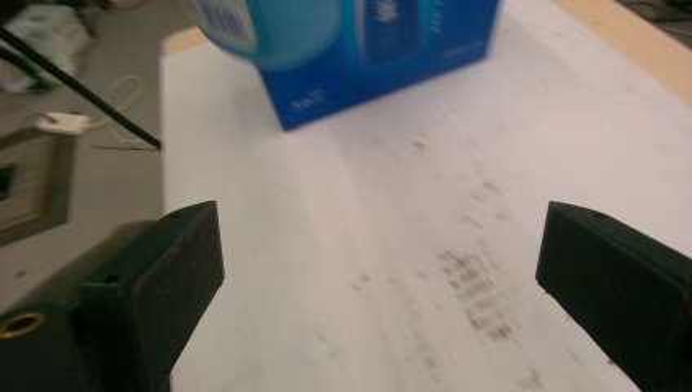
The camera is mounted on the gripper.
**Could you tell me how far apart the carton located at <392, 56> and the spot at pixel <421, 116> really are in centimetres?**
Somewhere around 6.8 cm.

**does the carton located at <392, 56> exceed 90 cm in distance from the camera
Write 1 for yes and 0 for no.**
0

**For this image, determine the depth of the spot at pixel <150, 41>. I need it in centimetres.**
Maybe 179.3 cm.

